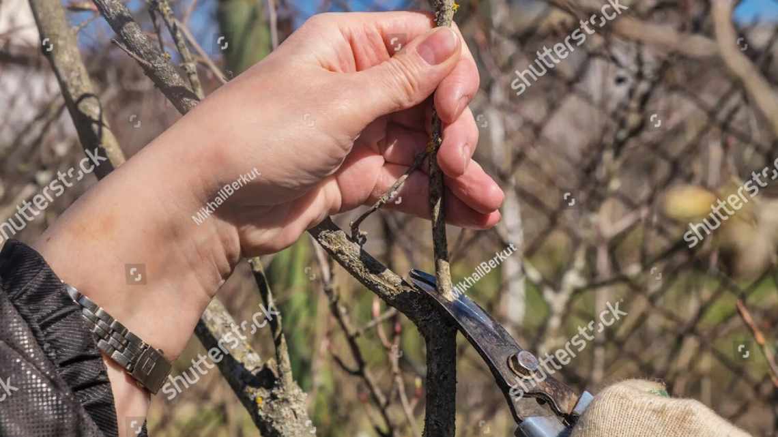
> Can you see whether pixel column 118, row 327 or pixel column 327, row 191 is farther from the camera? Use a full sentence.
Comparing pixel column 327, row 191 and pixel column 118, row 327, the more distant object is pixel column 327, row 191.
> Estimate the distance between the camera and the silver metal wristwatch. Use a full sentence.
The scene depth at the silver metal wristwatch is 492 millimeters.
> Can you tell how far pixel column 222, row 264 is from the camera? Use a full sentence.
Along the camera's viewing axis, pixel column 222, row 264 is 536 millimeters out.
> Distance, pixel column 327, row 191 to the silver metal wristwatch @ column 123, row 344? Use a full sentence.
The Euclidean distance from pixel column 327, row 191 to the silver metal wristwatch @ column 123, row 344 measures 135 millimeters.
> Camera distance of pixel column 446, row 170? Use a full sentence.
From the viewpoint of this photo, pixel column 446, row 170 is 520 millimeters away.
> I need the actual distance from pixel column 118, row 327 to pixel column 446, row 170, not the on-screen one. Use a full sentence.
The estimated distance from pixel column 446, row 170 to pixel column 118, row 327 is 169 millimeters.
